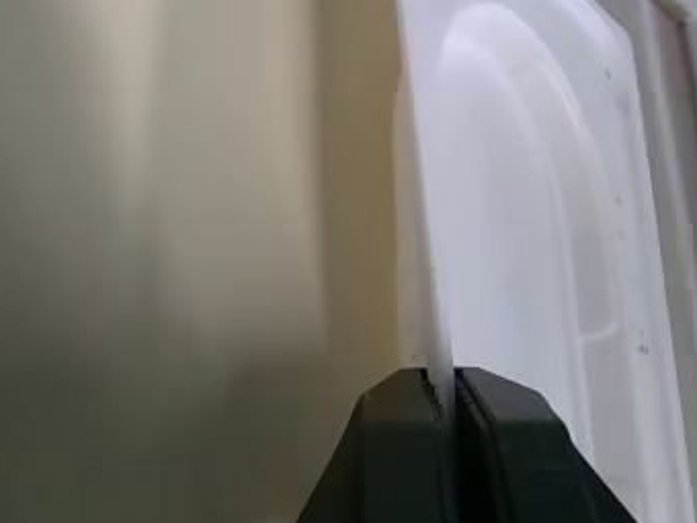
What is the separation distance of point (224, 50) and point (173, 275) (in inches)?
1.46

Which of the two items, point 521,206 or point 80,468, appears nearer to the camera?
point 80,468

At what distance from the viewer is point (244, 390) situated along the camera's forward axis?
10.7 centimetres

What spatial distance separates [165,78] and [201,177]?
14mm

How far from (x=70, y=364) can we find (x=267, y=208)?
0.039 meters

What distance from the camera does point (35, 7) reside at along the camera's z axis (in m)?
0.099

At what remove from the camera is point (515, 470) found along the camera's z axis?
70mm

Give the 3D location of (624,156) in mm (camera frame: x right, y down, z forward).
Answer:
(64, -24, 189)

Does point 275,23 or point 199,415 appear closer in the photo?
point 199,415

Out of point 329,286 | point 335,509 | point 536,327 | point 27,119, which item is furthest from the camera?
point 536,327

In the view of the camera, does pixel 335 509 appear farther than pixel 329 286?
No

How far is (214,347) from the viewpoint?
105 millimetres

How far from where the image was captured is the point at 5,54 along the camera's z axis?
0.309 ft

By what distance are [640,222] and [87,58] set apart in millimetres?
134

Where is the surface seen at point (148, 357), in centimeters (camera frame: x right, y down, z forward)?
(-2.4, 1.2, 9.8)

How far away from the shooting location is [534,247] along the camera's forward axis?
0.166m

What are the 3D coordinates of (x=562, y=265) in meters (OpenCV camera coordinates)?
(0.046, 0.001, 0.174)

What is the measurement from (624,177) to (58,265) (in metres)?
0.137

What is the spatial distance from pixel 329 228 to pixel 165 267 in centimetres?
3.2

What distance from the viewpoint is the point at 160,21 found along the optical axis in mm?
113

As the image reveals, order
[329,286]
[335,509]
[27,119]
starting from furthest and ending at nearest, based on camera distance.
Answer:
[329,286] → [27,119] → [335,509]

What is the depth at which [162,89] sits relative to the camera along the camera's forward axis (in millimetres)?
110

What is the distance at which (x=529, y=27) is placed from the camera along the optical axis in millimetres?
170
